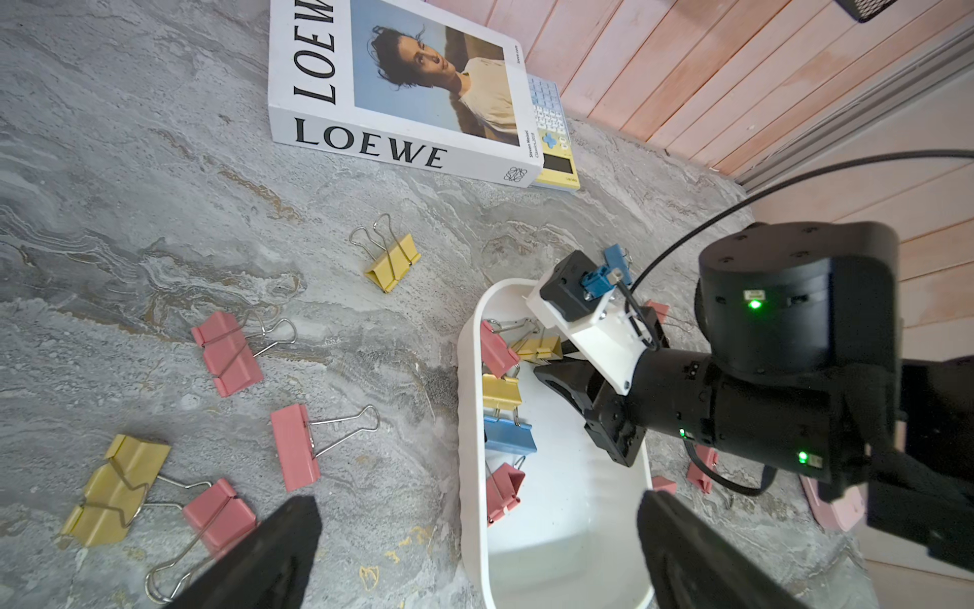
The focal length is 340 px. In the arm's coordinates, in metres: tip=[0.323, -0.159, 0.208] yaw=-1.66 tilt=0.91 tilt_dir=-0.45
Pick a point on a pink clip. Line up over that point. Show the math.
Pink clip: pixel (498, 356)
Going straight down, the gripper lands at: (372, 471)
Gap right in the picture ≈ 0.095 m
Gap up in the picture ≈ 0.087 m
Picture right, in the arm's axes = (cos(yaw), sin(yaw)) = (cos(-1.66), sin(-1.66)) = (-0.089, -0.996)
Picture up, in the arm's axes = (-sin(yaw), cos(yaw)) = (0.996, -0.089)
Move = gap right * picture right + gap up * picture up = 0.095 * (-0.089, -0.996) + 0.087 * (0.996, -0.089) = (0.078, -0.102) m
New position = tip + move = (0.323, -0.159) + (0.078, -0.102) = (0.401, -0.261) m
Length of the move = sqrt(0.078^2 + (-0.102)^2) = 0.128 m
Lined up already (within 0.02 m)? 0.128 >= 0.02, so no
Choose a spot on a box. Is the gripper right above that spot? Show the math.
Box: pixel (397, 83)
Going straight down, the gripper lands at: (372, 471)
Gap right in the picture ≈ -0.019 m (as if seen from straight overhead; perspective puts the point's pixel right of the landing spot)
Gap up in the picture ≈ 0.320 m
Picture right, in the arm's axes = (cos(yaw), sin(yaw)) = (cos(-1.66), sin(-1.66)) = (-0.089, -0.996)
Picture up, in the arm's axes = (-sin(yaw), cos(yaw)) = (0.996, -0.089)
Move = gap right * picture right + gap up * picture up = -0.019 * (-0.089, -0.996) + 0.320 * (0.996, -0.089) = (0.320, -0.010) m
New position = tip + move = (0.323, -0.159) + (0.320, -0.010) = (0.643, -0.169) m
Length of the move = sqrt(0.320^2 + (-0.010)^2) = 0.320 m
Lined up (within 0.02 m)? 0.320 >= 0.02, so no
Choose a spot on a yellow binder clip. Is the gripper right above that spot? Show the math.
Yellow binder clip: pixel (393, 263)
Going straight down, the gripper lands at: (372, 471)
Gap right in the picture ≈ -0.001 m
Gap up in the picture ≈ 0.159 m
Picture right, in the arm's axes = (cos(yaw), sin(yaw)) = (cos(-1.66), sin(-1.66)) = (-0.089, -0.996)
Picture up, in the arm's axes = (-sin(yaw), cos(yaw)) = (0.996, -0.089)
Move = gap right * picture right + gap up * picture up = -0.001 * (-0.089, -0.996) + 0.159 * (0.996, -0.089) = (0.158, -0.013) m
New position = tip + move = (0.323, -0.159) + (0.158, -0.013) = (0.481, -0.172) m
Length of the move = sqrt(0.158^2 + (-0.013)^2) = 0.159 m
Lined up (within 0.02 m)? 0.159 >= 0.02, so no
